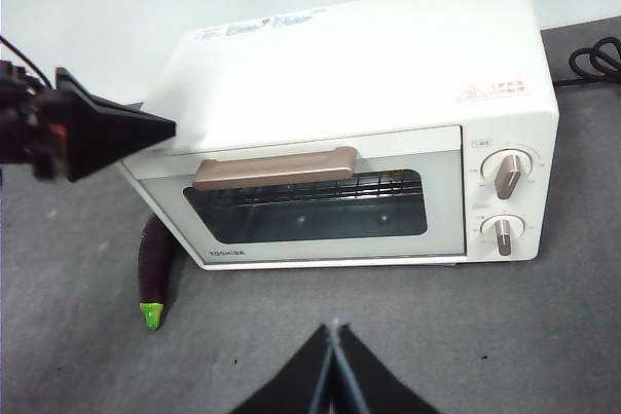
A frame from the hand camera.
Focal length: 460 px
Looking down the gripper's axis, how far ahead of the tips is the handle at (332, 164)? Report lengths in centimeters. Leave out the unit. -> 23.2
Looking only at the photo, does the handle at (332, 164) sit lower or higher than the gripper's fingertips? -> higher
